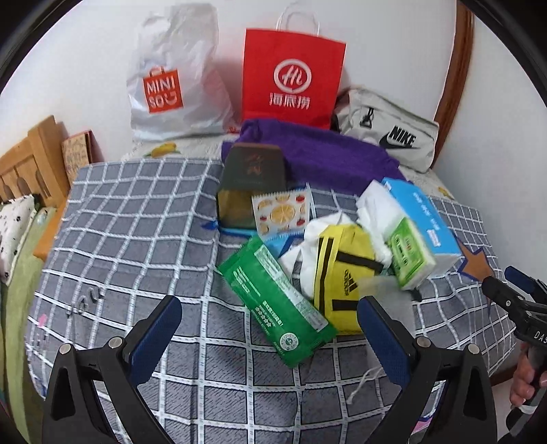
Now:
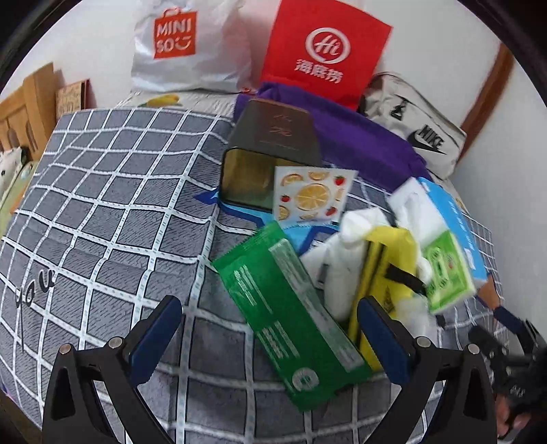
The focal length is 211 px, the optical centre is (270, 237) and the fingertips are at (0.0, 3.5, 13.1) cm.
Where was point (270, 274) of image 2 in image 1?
[256, 270]
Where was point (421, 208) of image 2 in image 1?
[376, 205]
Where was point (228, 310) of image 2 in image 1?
[231, 298]
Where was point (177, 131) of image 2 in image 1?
[181, 177]
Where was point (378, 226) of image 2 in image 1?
[328, 227]
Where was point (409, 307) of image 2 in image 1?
[374, 285]
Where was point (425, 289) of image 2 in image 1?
[392, 269]
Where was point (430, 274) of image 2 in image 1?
[390, 256]
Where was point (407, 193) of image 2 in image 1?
[365, 196]
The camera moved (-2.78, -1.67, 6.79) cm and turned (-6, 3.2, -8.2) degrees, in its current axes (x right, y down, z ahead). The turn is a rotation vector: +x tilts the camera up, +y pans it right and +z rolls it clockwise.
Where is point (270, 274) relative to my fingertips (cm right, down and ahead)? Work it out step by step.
Match in image 1: (256, 270)
Lens distortion: small
Corrected for the turn = (256, 270) rotated by (6, -3.2, 8.2) degrees = (241, 245)
Shift in x = 241 - 270 = -29 px
Pixels from centre = 241 - 270 = -29 px
Depth = (focal length * move right - pixels from centre * move ahead) / shift = (211 * (-2.78) - (-29) * 6.79) / (-29) = (-586.58 - (-196.91)) / (-29) = -389.67 / (-29) = 13.4 cm
Right of the camera = (x - centre x) * depth / focal length = (270 - 270) * 13.4 / 211 = 0.0 cm
Down from the camera = (y - centre y) * depth / focal length = (274 - 237) * 13.4 / 211 = 2.3 cm
From the fingertips = (right, down, depth) - fingertips = (0.0, 2.3, 13.4) - (0.0, 3.5, 13.1) = (0.0, -1.2, 0.3) cm
Would the fingertips close on that exact spot? maybe
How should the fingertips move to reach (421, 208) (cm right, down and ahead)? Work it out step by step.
Match in image 1: (376, 205)
Lens distortion: too large to triangulate
Estimated depth ≈ 19.2 cm
Right of the camera ≈ 17.2 cm
Down from the camera ≈ -3.3 cm
From the fingertips = (right, down, depth) - fingertips = (17.2, -3.3, 19.2) - (0.0, 3.5, 13.1) = (17.2, -6.8, 6.1) cm
Would the fingertips close on that exact spot? no
